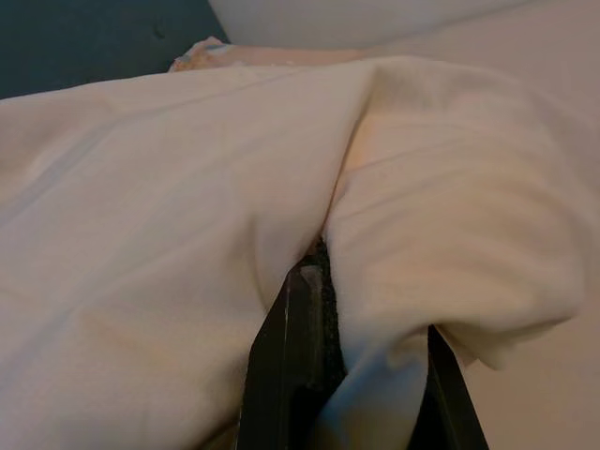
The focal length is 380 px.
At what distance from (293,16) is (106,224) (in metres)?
0.930

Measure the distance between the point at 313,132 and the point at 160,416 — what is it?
8.2cm

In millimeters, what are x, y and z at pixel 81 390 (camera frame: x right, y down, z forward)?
(-39, 31, 68)

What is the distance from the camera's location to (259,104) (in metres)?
0.129

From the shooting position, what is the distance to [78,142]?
0.146 metres

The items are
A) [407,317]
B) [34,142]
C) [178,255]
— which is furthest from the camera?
[34,142]

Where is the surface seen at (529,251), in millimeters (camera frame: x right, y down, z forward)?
(48, 7, 79)

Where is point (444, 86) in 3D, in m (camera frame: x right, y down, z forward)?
(0.054, -0.049, 0.141)

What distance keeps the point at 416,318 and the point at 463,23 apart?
93.9 centimetres

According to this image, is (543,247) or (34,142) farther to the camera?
(34,142)

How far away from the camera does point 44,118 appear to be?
0.148 m

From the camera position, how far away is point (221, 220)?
97 mm

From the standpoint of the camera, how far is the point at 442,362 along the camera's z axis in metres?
0.062

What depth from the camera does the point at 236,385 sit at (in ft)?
0.235

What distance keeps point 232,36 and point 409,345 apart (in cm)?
103.8

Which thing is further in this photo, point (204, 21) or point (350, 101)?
point (204, 21)

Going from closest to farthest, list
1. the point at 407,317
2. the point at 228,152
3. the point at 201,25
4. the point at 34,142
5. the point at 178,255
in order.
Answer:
the point at 407,317
the point at 178,255
the point at 228,152
the point at 34,142
the point at 201,25

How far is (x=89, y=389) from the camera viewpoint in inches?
2.68

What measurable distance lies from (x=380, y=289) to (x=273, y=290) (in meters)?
0.031

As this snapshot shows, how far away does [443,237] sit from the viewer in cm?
7.7

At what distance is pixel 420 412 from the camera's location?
0.061 meters

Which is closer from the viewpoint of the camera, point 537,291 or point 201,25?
point 537,291

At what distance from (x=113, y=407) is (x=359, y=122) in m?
0.100
